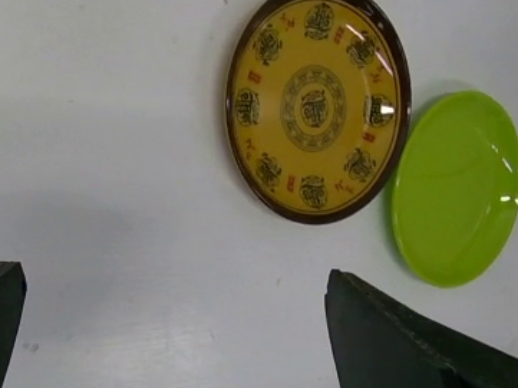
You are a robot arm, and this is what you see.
the lime green plate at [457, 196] side-to-side offset from the fingertips:
Right: 21.3 cm
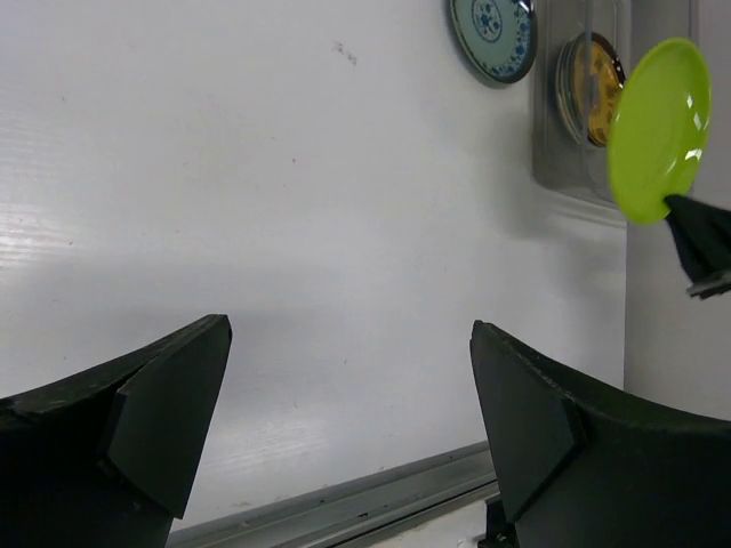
the lime green plate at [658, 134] side-to-side offset from the fingertips:
Right: 27.6 cm
